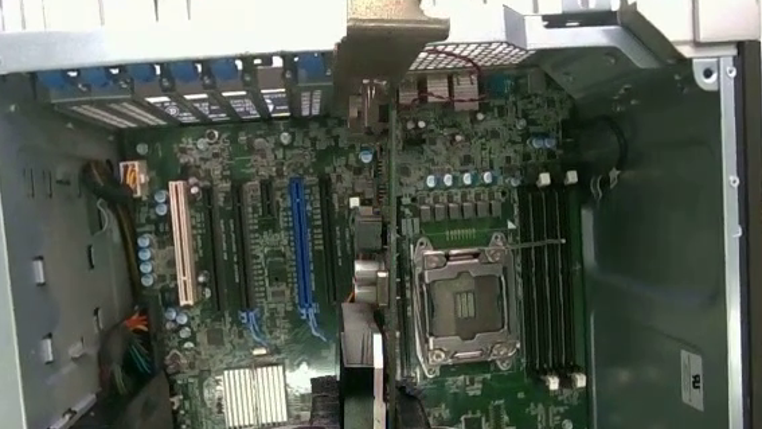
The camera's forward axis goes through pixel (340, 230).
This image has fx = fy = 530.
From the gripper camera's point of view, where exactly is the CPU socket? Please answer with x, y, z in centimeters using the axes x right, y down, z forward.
9.1, 6.2, 38.6
